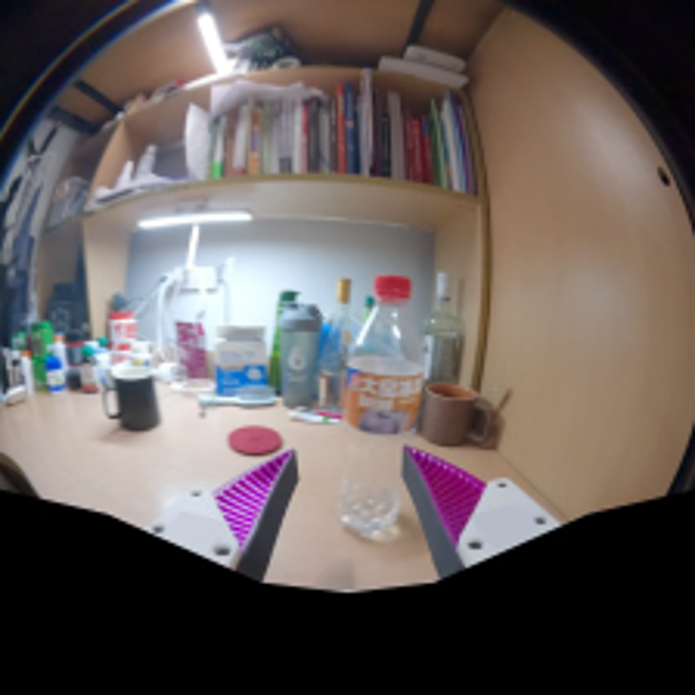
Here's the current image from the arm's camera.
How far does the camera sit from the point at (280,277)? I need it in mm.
822 millimeters
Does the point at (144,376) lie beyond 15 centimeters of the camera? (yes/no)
yes
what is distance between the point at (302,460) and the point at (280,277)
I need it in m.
0.61 meters
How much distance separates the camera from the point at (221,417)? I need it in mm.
487 millimeters
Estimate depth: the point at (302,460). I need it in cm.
38 centimeters
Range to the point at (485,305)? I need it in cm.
49 centimeters
